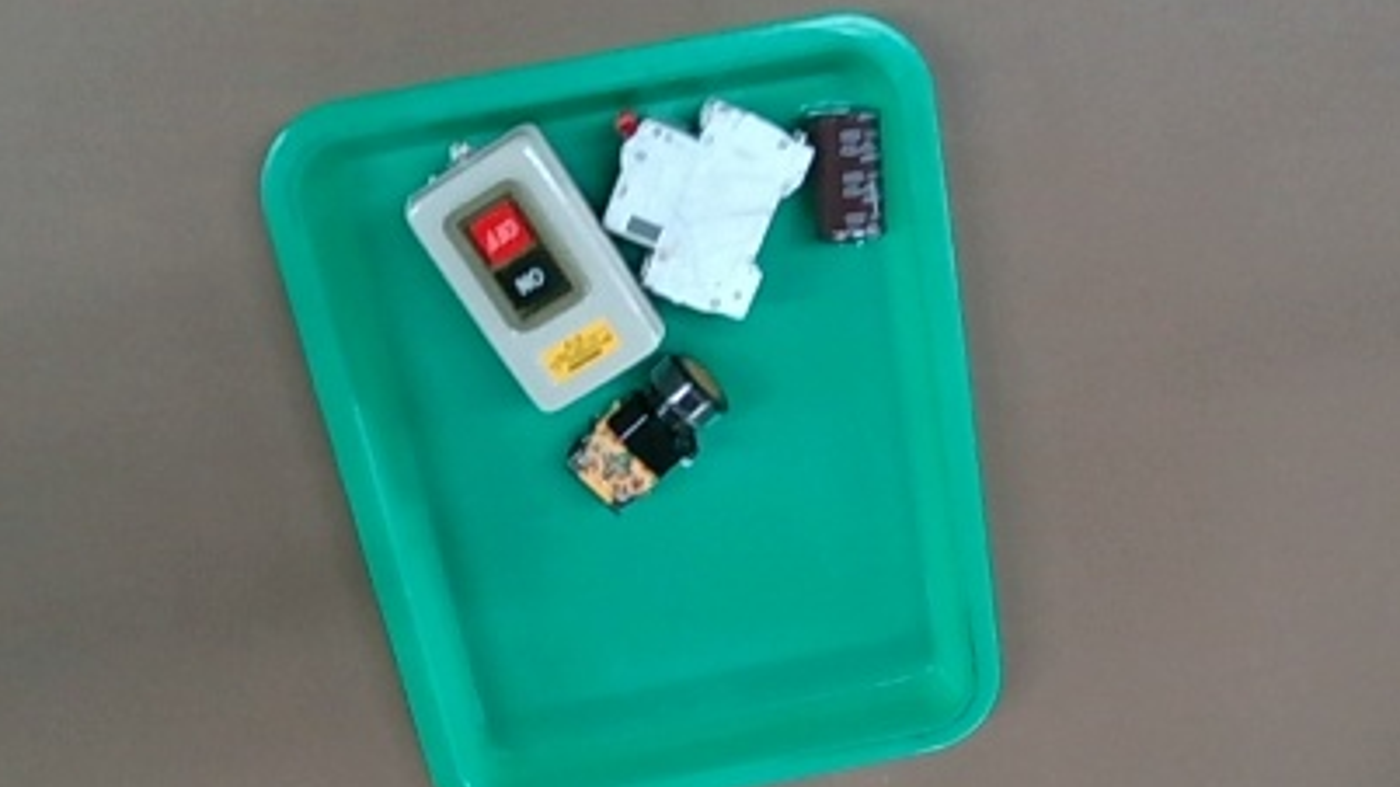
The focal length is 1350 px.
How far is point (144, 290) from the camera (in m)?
0.548
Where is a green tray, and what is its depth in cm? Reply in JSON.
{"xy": [774, 621], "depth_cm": 62.9}
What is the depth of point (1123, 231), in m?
0.583
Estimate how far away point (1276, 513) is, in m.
0.639
